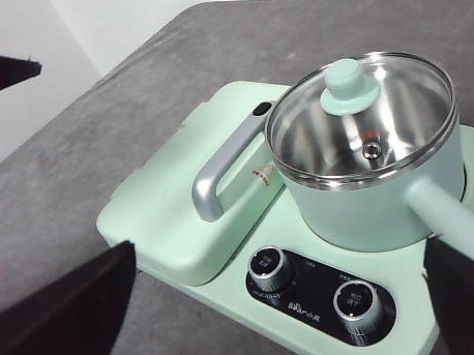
Is the lid positioned to the left or right of the gripper in this frame?
right
By how much should the gripper move forward to bring its tips level with the lid, in mm? Leave out the unit.
260
